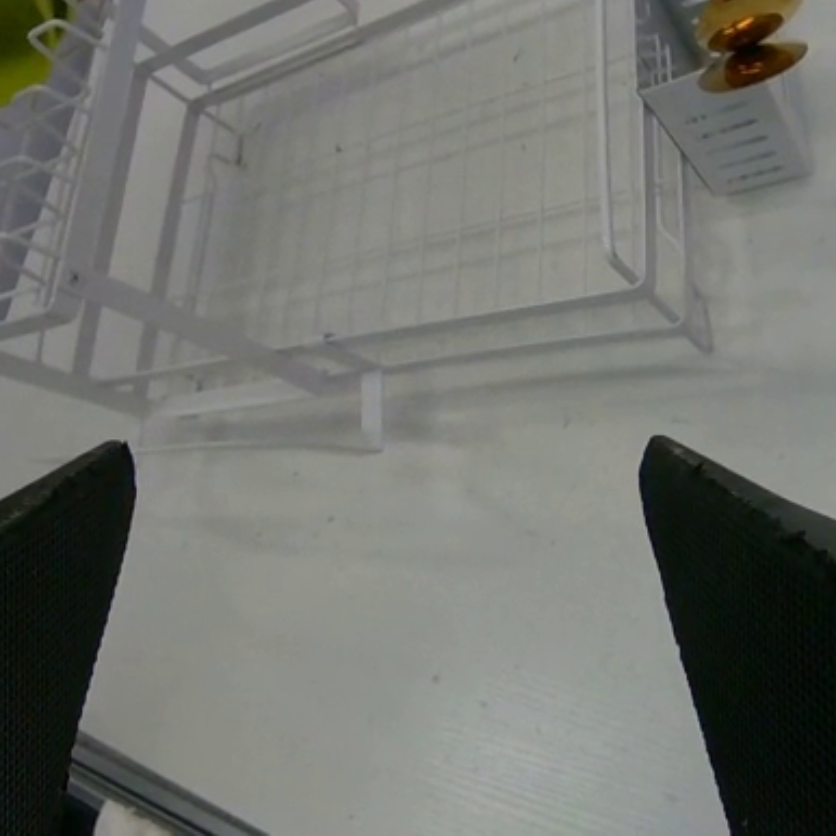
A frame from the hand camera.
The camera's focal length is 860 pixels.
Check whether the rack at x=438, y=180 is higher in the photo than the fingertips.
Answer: Yes.
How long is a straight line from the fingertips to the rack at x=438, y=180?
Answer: 17.7 inches.
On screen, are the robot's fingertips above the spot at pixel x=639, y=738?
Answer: Yes.
